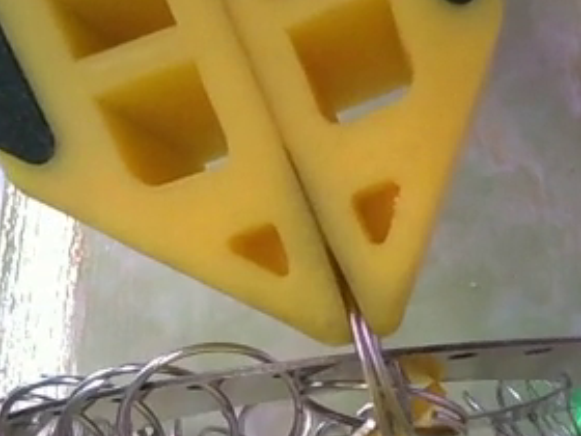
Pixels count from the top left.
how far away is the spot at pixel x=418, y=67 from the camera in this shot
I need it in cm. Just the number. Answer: 7.7
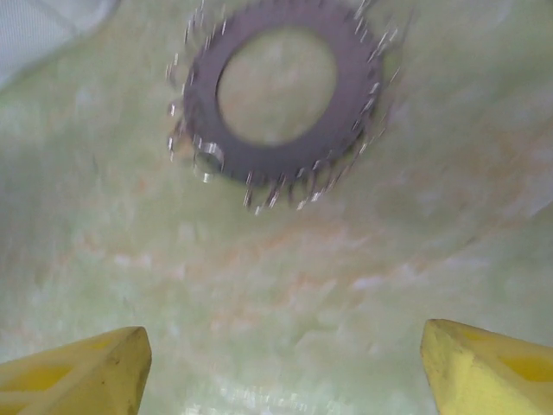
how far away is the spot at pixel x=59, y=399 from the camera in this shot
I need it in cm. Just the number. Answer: 5.9
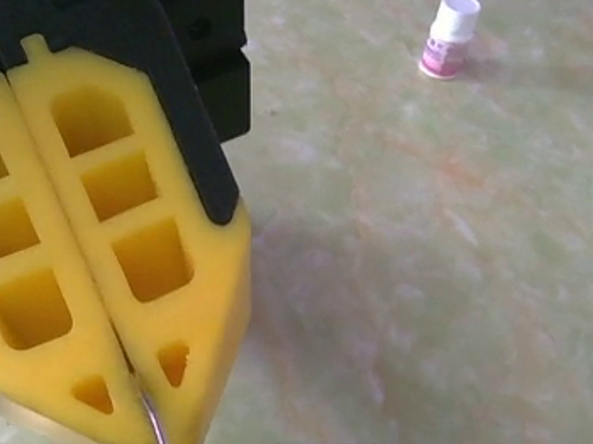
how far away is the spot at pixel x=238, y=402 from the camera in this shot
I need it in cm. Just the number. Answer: 29.8
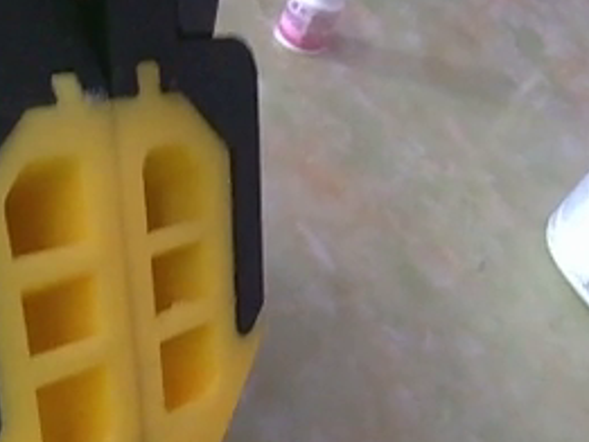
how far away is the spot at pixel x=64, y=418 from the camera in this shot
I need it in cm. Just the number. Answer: 10.2
